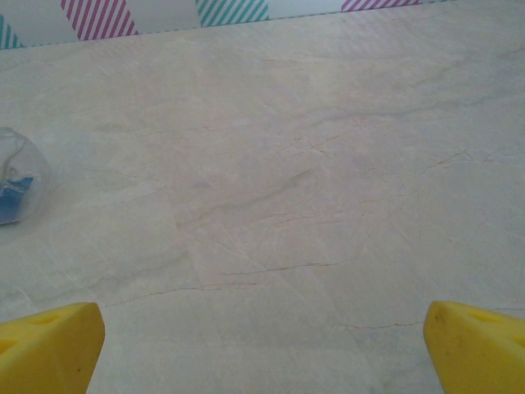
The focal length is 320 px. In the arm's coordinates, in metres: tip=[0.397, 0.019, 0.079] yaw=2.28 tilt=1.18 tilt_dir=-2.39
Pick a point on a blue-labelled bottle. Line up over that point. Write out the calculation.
Blue-labelled bottle: at (15, 187)
Spot straight below the gripper: (281, 374)
Error right in the image ≈ -0.183 m
Error up in the image ≈ 0.123 m
Image right, in the arm's axes = (cos(yaw), sin(yaw)) = (cos(2.28), sin(2.28)) = (-0.651, 0.759)
Image up, in the arm's axes = (-sin(yaw), cos(yaw)) = (-0.759, -0.651)
Move = error right × image right + error up × image up = -0.183 × (-0.651, 0.759) + 0.123 × (-0.759, -0.651) = (0.026, -0.219) m
New position = tip + move = (0.397, 0.019) + (0.026, -0.219) = (0.423, -0.200) m
Length of the move = √(0.026² + (-0.219)²) = 0.221 m
Lined up already (within 0.02 m)? 0.221 ≥ 0.02, so no
